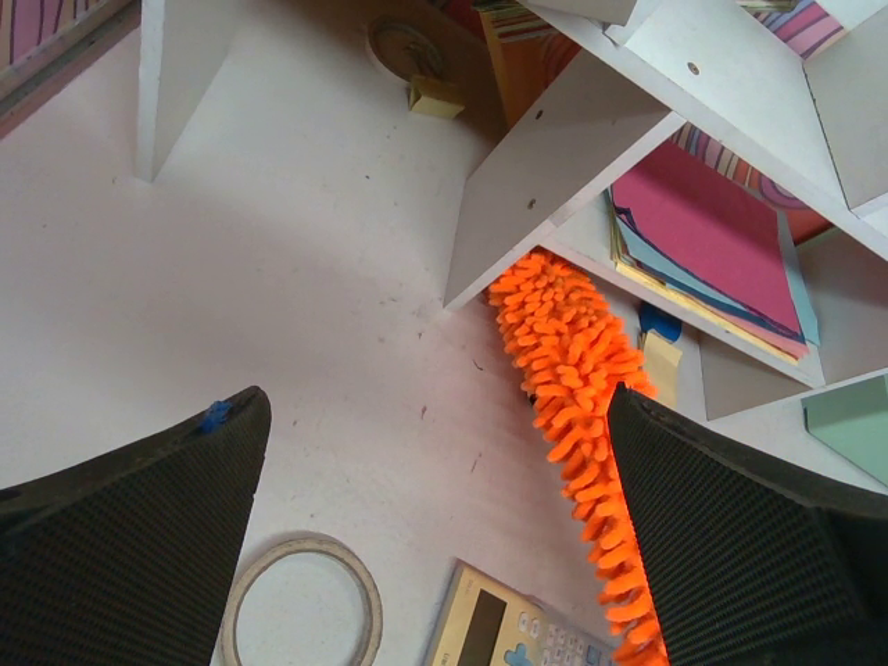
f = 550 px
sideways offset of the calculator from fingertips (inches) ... right: 1.3
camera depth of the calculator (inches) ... 13.9
